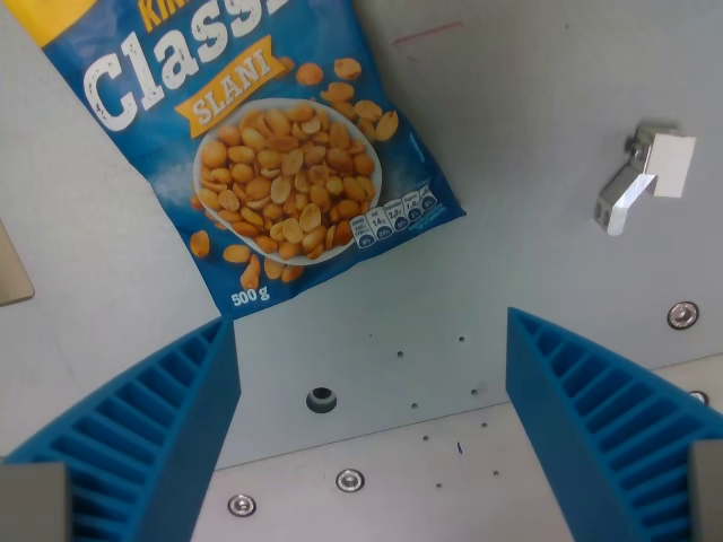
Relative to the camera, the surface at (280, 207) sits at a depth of 13 in.
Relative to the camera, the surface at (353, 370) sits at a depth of 16 in.
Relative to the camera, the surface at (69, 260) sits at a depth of 15 in.
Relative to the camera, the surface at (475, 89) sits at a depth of 13 in.
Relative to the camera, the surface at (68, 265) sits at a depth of 15 in.
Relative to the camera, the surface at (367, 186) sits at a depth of 13 in.
